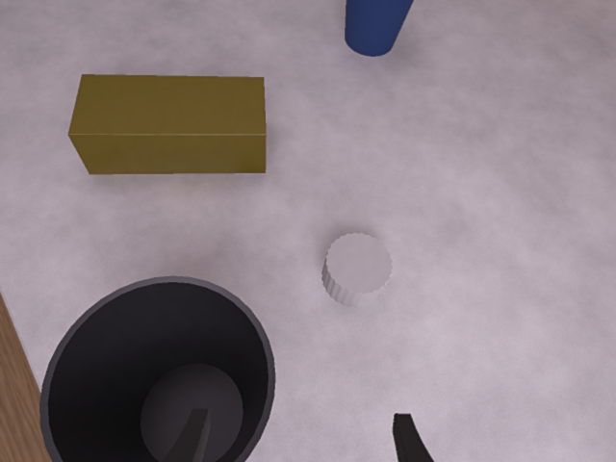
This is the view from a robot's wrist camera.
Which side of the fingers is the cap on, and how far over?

Right by 3 cm.

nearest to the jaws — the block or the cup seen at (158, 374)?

The cup.

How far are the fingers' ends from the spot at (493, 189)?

29 cm.

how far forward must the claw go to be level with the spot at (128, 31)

35 cm.

